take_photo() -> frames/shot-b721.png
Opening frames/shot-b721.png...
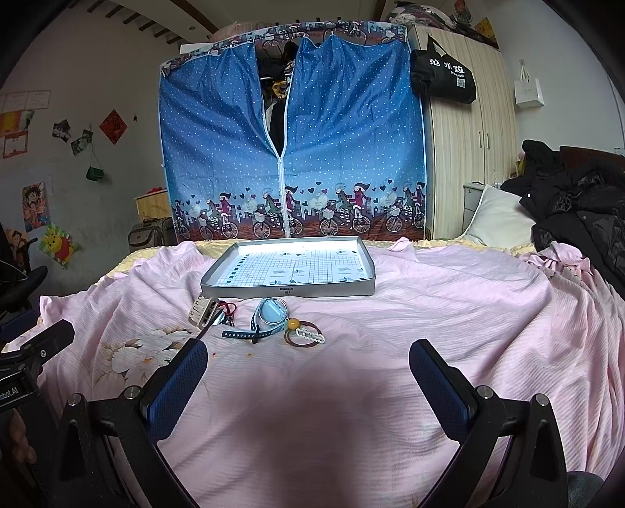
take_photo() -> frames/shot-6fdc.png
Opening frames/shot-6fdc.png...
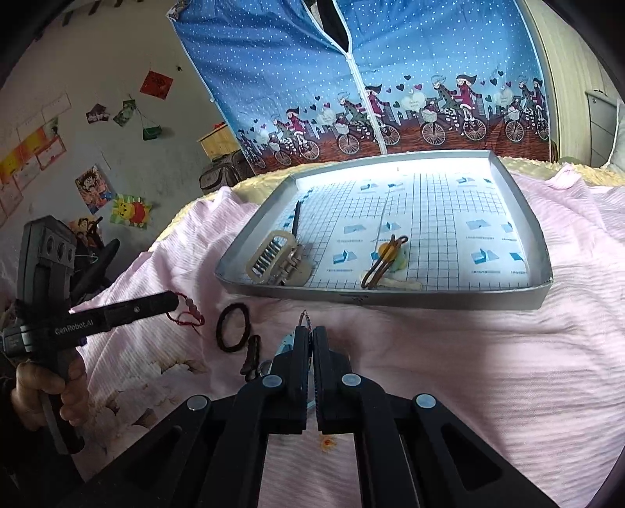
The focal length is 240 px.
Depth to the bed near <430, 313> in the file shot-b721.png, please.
Seen from the camera, the bed near <430, 313> in the file shot-b721.png lies at a depth of 35.9 centimeters.
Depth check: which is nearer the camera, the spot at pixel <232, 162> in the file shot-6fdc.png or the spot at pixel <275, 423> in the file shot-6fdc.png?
Of the spot at pixel <232, 162> in the file shot-6fdc.png and the spot at pixel <275, 423> in the file shot-6fdc.png, the lower depth value goes to the spot at pixel <275, 423> in the file shot-6fdc.png.
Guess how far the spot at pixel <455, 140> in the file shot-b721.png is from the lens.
From where the picture was taken, the spot at pixel <455, 140> in the file shot-b721.png is about 102.7 centimeters away.
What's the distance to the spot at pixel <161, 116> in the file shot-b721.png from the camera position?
Along the camera's viewing axis, the spot at pixel <161, 116> in the file shot-b721.png is 107.8 centimeters out.
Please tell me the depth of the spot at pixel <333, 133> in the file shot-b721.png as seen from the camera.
The z-distance from the camera to the spot at pixel <333, 133> in the file shot-b721.png is 106.8 centimeters.
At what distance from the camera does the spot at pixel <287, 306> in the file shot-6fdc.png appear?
The spot at pixel <287, 306> in the file shot-6fdc.png has a depth from the camera of 23.2 centimeters.
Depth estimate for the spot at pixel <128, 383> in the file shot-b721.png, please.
In camera coordinates, the spot at pixel <128, 383> in the file shot-b721.png has a depth of 20.5 centimeters.
